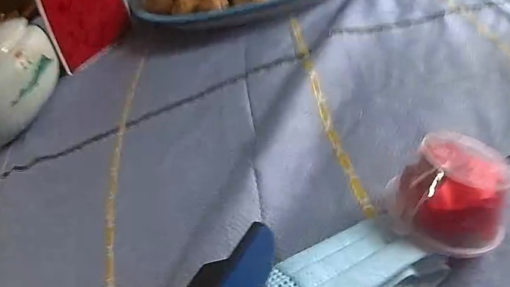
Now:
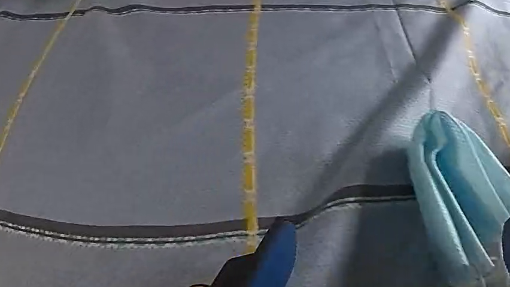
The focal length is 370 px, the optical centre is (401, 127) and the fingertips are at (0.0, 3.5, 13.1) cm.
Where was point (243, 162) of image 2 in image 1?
out of view
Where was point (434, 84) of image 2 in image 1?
[262, 162]
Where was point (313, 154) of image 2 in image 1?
[157, 268]
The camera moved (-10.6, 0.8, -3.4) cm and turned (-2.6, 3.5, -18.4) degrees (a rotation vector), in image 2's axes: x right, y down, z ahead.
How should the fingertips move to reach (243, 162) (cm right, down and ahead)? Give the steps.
In image 1: out of view, so can't triangulate
Estimated depth ≈ 16.0 cm
Right of the camera ≈ -7.3 cm
Down from the camera ≈ 1.6 cm
From the fingertips = (right, down, depth) - fingertips = (-7.3, 1.6, 16.0) - (0.0, 3.5, 13.1) = (-7.3, -1.9, 2.9) cm
If I closed now, would that point be between the fingertips? no
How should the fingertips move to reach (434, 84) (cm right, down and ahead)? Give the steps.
In image 1: (262, 162)
Lens distortion: small
Corrected for the turn = (262, 162) rotated by (2.6, -3.5, 18.4) degrees = (235, 96)
Disparity in x = 235 - 434 = -199 px
Pixels from centre = 235 - 401 = -166 px
Depth = (focal length * move right - pixels from centre * move ahead) / disparity = (370 * (-10.6) - (-166) * (-3.4)) / (-199) = (-3922 - 564.4) / (-199) = -4486.4 / (-199) = 22.5 cm
Right of the camera = (x - centre x) * depth / focal length = (434 - 401) * 22.5 / 370 = 2.0 cm
Down from the camera = (y - centre y) * depth / focal length = (84 - 127) * 22.5 / 370 = -2.6 cm
From the fingertips = (right, down, depth) - fingertips = (2.0, -2.6, 22.5) - (0.0, 3.5, 13.1) = (2.0, -6.1, 9.4) cm
If I closed now, would that point be between the fingertips? no
